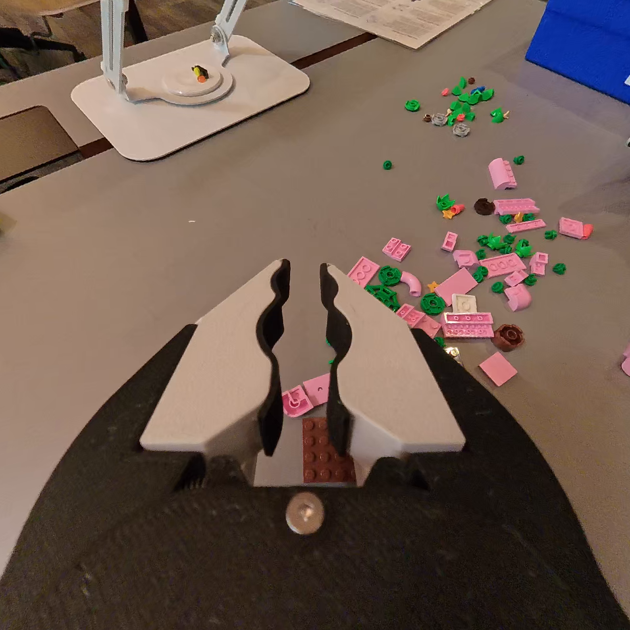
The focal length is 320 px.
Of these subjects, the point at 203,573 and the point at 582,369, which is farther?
the point at 582,369

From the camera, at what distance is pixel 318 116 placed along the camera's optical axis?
32.7 centimetres

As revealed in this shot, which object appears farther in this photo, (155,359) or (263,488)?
(155,359)

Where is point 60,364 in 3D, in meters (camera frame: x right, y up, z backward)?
(-0.161, -0.030, -0.201)

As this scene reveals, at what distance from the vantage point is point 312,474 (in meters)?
0.17

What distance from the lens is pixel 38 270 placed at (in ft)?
0.76

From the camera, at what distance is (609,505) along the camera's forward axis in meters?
0.18

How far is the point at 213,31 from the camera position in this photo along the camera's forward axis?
347 mm

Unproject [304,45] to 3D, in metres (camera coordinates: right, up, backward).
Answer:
(-0.015, 0.355, -0.394)

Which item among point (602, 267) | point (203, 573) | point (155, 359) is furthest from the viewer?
point (602, 267)

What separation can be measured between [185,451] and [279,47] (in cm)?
49.6

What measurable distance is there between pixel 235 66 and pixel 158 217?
240 millimetres

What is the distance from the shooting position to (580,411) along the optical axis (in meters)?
0.20

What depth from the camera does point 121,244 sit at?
245mm

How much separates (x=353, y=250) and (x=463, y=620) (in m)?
0.23

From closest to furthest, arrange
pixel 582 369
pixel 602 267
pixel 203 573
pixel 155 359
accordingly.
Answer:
1. pixel 203 573
2. pixel 155 359
3. pixel 582 369
4. pixel 602 267

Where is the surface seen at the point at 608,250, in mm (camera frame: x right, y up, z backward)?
(235, 54, -257)

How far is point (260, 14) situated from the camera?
1.416 feet

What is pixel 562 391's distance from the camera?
0.21m

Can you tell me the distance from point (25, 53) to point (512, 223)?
2572 mm

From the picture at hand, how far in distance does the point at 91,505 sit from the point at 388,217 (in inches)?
10.26

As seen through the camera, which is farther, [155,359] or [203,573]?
[155,359]

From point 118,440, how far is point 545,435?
0.723 feet
